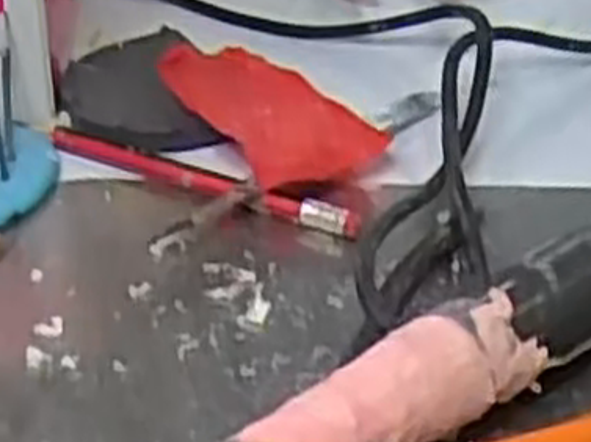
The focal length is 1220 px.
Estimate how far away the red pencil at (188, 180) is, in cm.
38.3
